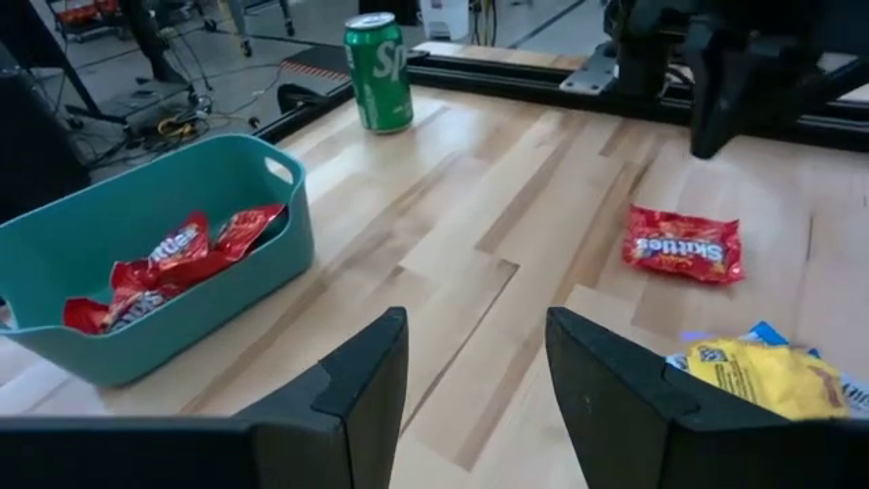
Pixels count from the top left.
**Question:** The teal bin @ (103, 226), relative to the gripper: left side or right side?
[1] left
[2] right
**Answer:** 1

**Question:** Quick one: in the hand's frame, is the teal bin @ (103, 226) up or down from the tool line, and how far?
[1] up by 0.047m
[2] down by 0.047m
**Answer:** 2

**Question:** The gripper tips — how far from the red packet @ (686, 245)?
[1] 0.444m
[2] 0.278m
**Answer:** 2

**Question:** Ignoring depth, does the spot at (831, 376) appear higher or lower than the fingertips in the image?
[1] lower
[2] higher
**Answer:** 1

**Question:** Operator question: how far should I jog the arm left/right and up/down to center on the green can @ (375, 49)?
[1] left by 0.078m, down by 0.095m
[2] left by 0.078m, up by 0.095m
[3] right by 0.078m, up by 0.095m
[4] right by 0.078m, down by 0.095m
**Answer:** 2

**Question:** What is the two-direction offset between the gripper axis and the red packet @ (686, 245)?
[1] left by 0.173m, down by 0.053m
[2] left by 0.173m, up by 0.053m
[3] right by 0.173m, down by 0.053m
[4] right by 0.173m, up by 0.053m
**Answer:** 3

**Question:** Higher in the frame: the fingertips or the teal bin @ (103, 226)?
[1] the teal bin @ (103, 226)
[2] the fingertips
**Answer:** 1

